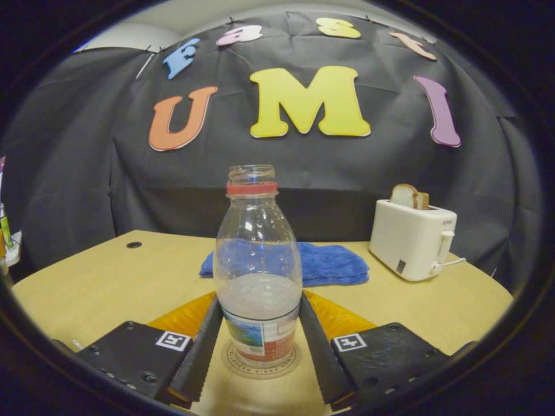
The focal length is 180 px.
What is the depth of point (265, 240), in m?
0.101
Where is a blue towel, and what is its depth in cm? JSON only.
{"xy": [333, 266], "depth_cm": 36.0}
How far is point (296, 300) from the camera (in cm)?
10.9
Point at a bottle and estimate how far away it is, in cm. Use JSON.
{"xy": [255, 253], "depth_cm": 10.0}
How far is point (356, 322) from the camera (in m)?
0.080
